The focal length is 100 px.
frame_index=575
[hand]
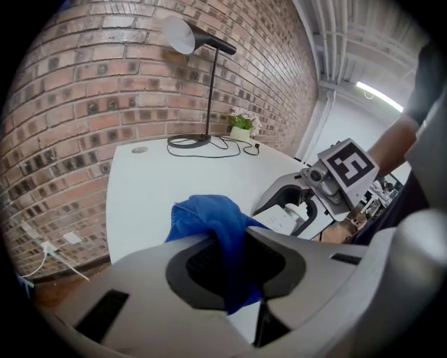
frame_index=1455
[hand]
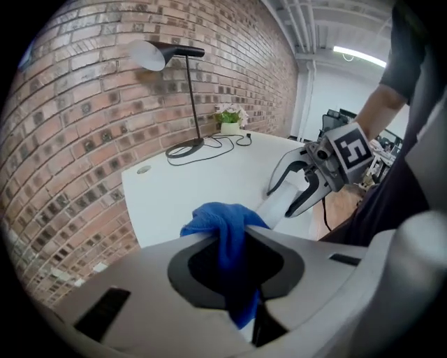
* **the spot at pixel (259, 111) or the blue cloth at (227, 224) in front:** the blue cloth at (227, 224)
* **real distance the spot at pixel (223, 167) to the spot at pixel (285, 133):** 288.9 cm
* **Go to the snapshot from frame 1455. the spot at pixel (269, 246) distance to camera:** 6.7 cm
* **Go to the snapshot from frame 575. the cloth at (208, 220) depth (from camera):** 9.4 cm
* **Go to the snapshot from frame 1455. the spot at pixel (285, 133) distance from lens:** 256.1 cm
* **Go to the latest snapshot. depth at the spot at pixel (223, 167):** 33.7 cm
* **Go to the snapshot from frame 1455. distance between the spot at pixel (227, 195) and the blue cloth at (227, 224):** 14.1 cm
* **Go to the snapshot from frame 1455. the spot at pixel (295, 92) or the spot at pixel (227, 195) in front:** the spot at pixel (227, 195)
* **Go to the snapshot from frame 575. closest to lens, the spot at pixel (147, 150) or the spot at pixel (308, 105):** the spot at pixel (147, 150)
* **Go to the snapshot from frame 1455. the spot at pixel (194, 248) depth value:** 6.5 cm
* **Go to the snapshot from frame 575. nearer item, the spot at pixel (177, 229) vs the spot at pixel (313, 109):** the spot at pixel (177, 229)
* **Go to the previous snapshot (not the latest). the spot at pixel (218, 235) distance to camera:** 8.8 cm
